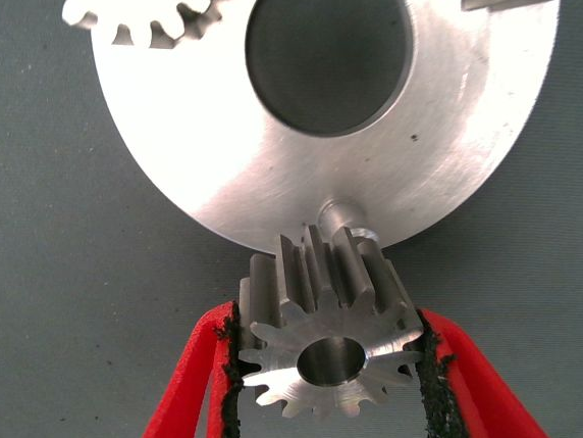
How far does the camera sit from the shiny disc seen at column 212, row 171?

Depth: 128 millimetres.

Between the surface at column 231, row 84 and the small steel gear seen at column 327, row 328, which is further from where the shot was taken?

The surface at column 231, row 84 lies farther out.

distance from camera to the bare carrier pin seen at column 341, row 213?

It's about 125 millimetres away.

